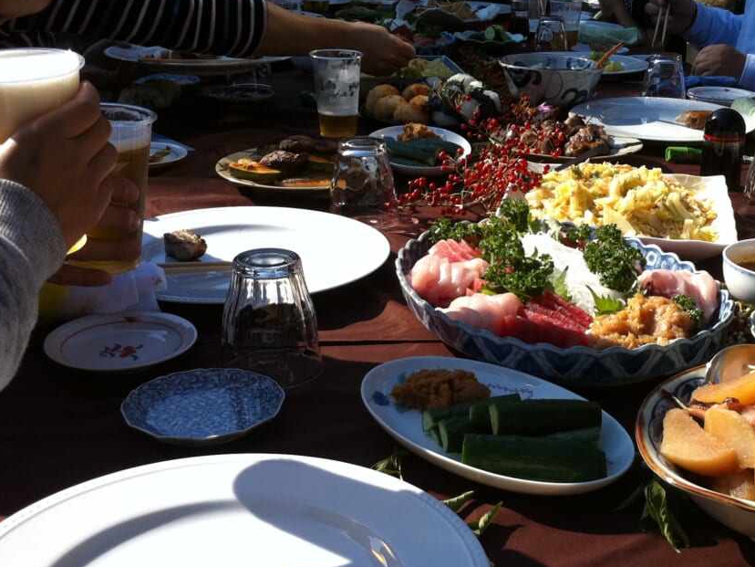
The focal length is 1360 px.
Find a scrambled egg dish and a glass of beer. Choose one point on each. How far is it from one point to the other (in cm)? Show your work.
Scrambled egg dish: pixel (624, 200), depth: about 132.0 cm
Glass of beer: pixel (130, 169), depth: about 105.1 cm
Difference in the image plane: about 40.6 cm
Depth difference = 132.0 - 105.1 = 26.9 cm
Distance = sqrt(difference in the image plane^2 + depth difference^2) = sqrt(40.6^2 + 26.9^2) = 48.7 cm
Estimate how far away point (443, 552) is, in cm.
81.8
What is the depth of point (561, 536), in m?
0.889
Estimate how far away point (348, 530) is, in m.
0.854
